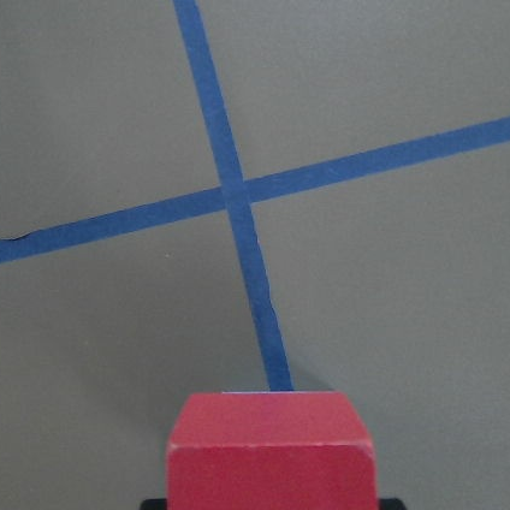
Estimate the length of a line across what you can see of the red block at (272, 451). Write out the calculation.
Real size ≈ 5.4 cm
Endpoints: (167, 451), (372, 451)
Size in the image = 372 - 167 = 205 px
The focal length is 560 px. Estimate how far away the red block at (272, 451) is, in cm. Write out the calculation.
Distance from the camera = focal length × real size / size in the image = 560 × 5.4 / 205 = 14.8 cm
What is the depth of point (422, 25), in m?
0.236
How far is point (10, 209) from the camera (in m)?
0.239
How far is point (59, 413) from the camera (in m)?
0.236
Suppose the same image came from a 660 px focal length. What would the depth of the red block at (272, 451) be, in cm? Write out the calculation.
Distance from the camera = focal length × real size / size in the image = 660 × 5.4 / 205 = 17.4 cm
